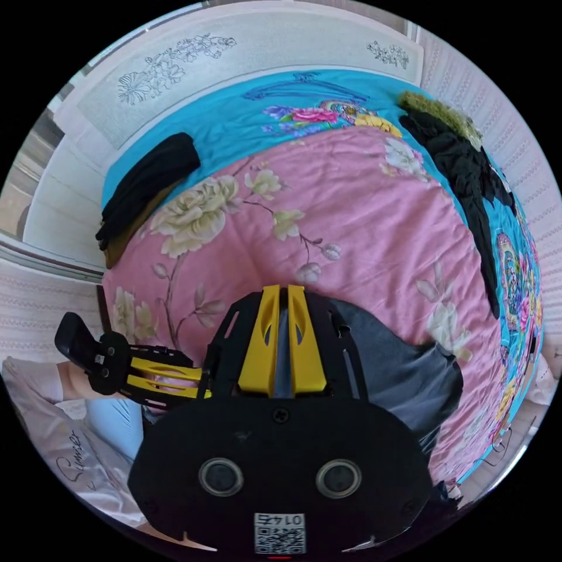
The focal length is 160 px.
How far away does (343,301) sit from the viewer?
21.7cm

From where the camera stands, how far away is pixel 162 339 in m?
0.23

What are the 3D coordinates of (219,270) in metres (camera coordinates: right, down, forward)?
(-0.097, -0.026, 0.242)

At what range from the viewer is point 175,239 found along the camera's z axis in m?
0.25

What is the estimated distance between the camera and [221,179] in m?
0.28

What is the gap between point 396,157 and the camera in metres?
0.24

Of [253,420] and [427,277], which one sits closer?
[253,420]

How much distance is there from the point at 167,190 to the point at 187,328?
301mm

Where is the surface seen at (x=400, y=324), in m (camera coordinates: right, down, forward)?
(0.177, 0.056, 0.206)

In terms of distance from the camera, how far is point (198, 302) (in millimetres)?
234

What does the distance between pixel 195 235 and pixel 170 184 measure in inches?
6.49

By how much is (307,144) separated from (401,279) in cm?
32.3

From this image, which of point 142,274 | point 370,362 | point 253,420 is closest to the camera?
point 253,420

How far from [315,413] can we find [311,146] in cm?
40.6

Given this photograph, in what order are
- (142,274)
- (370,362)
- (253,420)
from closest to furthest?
1. (253,420)
2. (370,362)
3. (142,274)

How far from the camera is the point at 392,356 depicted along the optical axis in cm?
19.8

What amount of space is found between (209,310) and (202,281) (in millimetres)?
48

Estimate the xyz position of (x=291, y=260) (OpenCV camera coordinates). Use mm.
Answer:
(13, -38, 233)

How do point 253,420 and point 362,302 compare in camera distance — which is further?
point 362,302

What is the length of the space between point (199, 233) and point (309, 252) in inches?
7.43

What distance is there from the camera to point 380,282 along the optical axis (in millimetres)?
214

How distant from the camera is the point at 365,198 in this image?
22.9 centimetres
